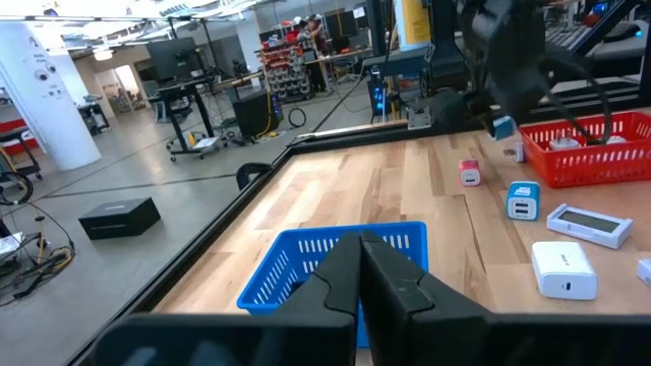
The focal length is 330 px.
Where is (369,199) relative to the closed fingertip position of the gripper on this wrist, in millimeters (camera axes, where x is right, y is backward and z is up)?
(54, -401, -2)

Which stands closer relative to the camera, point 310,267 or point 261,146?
point 310,267

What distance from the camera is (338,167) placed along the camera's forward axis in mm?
663

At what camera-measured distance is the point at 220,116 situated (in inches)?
189.92

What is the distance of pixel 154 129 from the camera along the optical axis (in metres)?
5.448

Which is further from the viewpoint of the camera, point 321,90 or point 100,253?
point 321,90

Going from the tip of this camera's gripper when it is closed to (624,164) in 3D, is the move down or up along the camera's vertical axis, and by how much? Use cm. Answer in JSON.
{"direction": "up", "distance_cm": 4.5}

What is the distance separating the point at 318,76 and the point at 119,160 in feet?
10.879

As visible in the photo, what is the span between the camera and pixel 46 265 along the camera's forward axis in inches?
93.59

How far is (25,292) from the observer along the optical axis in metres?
2.114

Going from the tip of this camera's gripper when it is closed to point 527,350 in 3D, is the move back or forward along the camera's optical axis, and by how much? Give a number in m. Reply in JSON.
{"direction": "back", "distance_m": 0.074}

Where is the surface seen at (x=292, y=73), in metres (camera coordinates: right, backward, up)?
(-0.542, -4.948, 1.691)

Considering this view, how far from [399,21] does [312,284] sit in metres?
1.139

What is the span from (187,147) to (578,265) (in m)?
4.441

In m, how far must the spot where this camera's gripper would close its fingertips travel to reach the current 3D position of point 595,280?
0.252

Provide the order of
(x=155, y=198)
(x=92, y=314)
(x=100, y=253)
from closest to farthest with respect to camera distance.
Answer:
(x=92, y=314) < (x=100, y=253) < (x=155, y=198)

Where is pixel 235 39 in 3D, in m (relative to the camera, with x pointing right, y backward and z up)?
(-1.379, -4.858, 2.180)

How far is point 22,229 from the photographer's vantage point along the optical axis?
3094 millimetres

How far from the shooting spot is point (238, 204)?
0.575m

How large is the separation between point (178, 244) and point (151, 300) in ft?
6.859

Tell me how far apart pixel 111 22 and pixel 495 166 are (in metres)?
5.767

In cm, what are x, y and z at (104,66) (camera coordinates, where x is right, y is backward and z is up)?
(-335.4, -487.3, 178.8)

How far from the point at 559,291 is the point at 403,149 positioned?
0.435m

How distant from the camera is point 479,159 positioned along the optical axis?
1.803 ft

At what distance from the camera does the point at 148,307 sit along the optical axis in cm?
37.5

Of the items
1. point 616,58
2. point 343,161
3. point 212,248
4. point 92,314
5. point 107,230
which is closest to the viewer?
point 212,248

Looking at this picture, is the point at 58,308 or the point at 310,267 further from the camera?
the point at 58,308
